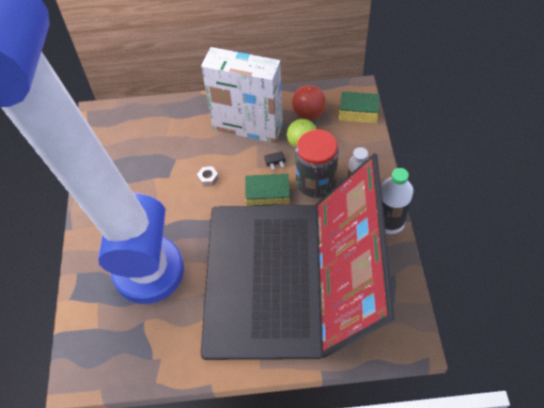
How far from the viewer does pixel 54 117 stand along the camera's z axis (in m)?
0.844

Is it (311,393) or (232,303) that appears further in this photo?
(311,393)

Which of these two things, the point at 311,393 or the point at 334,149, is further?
the point at 311,393

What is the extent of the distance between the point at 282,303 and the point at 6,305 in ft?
4.013

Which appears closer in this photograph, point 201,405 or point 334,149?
point 334,149

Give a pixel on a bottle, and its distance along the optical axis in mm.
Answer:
(396, 200), 1210 mm

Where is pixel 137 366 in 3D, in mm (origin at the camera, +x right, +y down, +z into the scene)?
(-251, 302, 1176)

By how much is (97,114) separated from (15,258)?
867 millimetres

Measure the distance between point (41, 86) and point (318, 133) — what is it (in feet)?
2.051

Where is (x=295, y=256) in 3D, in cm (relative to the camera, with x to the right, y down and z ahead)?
(4.8, 10.6, 127.6)

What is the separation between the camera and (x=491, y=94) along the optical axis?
2.474 metres

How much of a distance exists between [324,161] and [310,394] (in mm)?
879

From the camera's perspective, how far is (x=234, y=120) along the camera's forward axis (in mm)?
1431

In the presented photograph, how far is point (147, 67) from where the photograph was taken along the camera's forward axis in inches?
66.21

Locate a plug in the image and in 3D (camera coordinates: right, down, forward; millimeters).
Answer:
(274, 159), at (6, -100, 1410)

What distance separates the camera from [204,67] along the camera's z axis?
1312 mm

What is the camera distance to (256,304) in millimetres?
1221

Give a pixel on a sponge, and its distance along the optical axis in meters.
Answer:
(359, 106), 1.454 meters

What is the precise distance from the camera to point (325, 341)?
3.800 ft

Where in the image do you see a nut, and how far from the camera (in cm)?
(208, 172), 140.6 cm

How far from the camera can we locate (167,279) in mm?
1234
